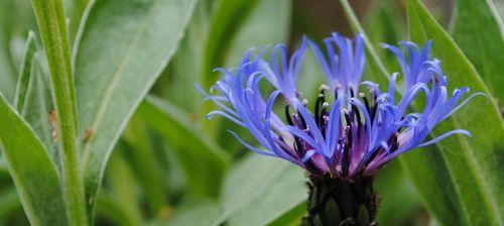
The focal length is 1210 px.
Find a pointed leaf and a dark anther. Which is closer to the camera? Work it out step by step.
Pointed leaf: at (186, 145), depth ≈ 31.5 cm
Dark anther: at (318, 108), depth ≈ 25.3 cm
Compare the depths: 25.3 < 31.5
Closer: dark anther
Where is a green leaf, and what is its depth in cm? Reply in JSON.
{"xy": [40, 106], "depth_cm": 26.0}
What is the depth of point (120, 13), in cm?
27.3
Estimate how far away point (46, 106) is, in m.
0.26
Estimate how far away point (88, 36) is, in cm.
26.7
